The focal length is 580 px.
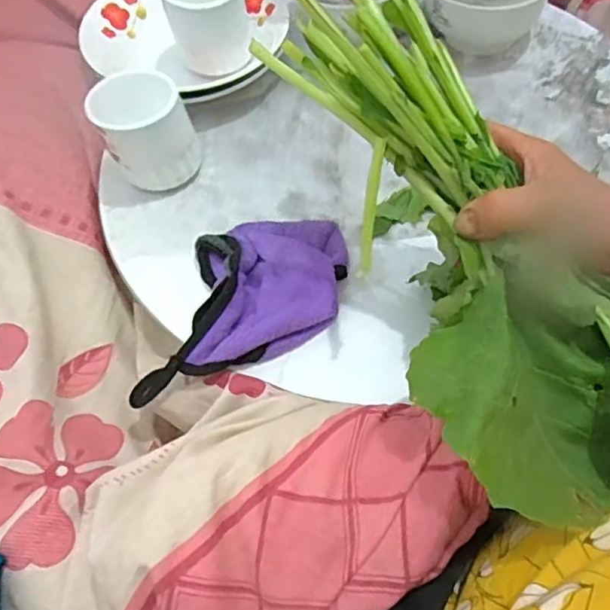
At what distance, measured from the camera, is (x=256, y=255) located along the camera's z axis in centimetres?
43.4

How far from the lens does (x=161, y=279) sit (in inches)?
17.89

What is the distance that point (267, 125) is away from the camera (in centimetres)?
53.9

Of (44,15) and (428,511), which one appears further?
(44,15)

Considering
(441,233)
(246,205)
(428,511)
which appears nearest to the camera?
(428,511)

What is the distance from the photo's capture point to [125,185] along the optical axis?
1.659 feet

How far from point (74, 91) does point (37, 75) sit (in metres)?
0.031

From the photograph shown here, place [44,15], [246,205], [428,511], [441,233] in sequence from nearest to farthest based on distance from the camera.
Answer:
[428,511]
[441,233]
[246,205]
[44,15]

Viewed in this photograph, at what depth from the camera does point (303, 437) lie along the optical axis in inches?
13.73

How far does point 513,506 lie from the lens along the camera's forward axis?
0.251m

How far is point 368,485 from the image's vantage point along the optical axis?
0.317 metres

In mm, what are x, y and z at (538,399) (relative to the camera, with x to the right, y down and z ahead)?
(134, 54, 307)

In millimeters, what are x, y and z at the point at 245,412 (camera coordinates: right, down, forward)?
(-33, 69, 372)

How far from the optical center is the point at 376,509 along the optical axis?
309 mm

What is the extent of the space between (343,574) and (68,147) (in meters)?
0.414

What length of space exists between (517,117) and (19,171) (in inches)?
16.32

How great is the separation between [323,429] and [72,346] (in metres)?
0.212

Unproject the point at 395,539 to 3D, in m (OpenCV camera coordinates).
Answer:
(0.050, 0.127, 0.299)

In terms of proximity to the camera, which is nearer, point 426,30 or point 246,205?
point 426,30

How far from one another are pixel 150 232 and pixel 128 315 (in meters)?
0.066

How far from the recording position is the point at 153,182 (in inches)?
19.38

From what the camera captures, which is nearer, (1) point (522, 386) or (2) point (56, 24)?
(1) point (522, 386)

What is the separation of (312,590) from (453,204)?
8.97 inches
